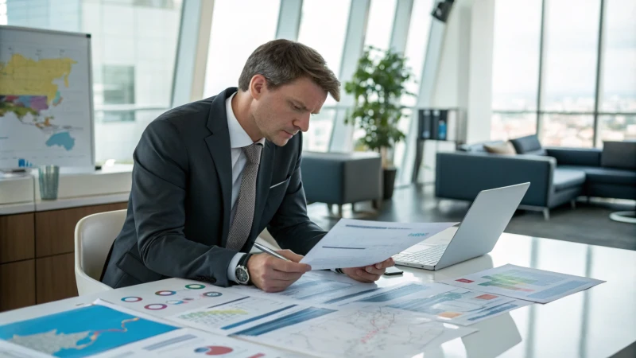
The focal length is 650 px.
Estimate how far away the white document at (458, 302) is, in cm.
151.4
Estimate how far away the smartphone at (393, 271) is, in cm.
184.8
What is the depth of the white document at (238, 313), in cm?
139.1
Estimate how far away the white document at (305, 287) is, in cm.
164.6
